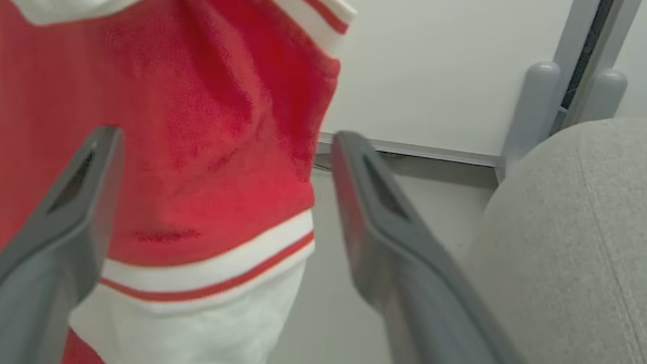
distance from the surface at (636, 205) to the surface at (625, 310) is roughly 8.4 centimeters
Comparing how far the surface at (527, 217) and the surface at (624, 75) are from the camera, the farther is the surface at (624, 75).
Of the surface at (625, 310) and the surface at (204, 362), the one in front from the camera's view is the surface at (204, 362).
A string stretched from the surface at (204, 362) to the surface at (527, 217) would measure 32.4 centimeters.
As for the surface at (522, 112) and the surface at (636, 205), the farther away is the surface at (522, 112).
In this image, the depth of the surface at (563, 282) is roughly 36.1 centimeters.
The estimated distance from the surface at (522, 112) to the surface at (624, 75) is 12.8 centimeters.
